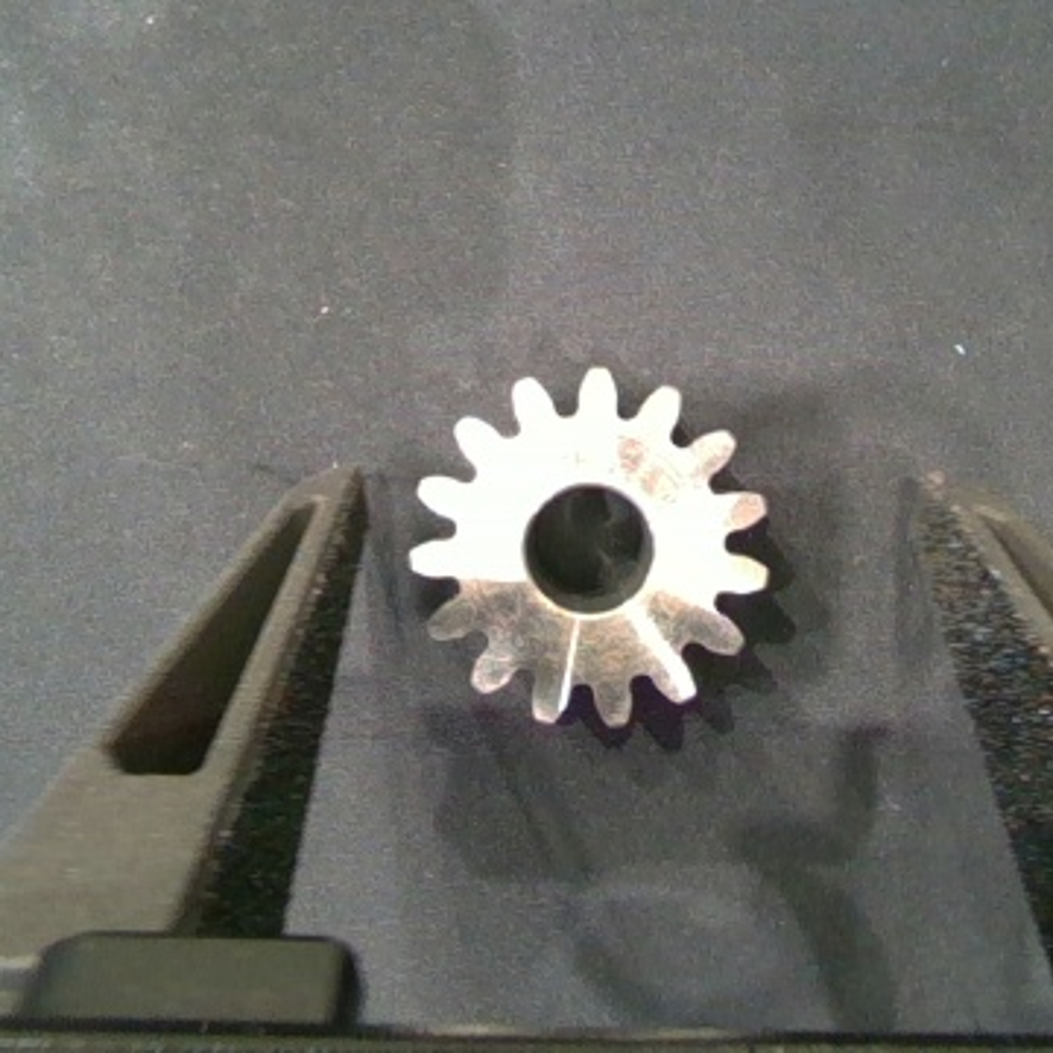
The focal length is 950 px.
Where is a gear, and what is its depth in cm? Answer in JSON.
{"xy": [592, 565], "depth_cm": 13.1}
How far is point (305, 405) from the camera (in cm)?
13.4
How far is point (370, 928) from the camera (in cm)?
14.0
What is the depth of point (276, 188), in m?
0.132
